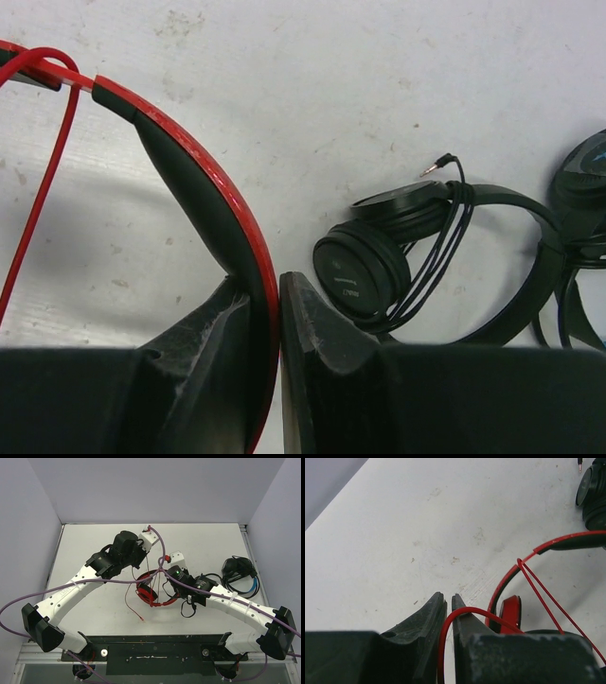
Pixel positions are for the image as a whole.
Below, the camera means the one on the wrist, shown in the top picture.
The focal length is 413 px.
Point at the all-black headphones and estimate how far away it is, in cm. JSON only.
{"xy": [386, 256], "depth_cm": 26.3}
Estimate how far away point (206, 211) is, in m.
0.118
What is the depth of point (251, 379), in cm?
11.5
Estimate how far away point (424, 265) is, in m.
0.268
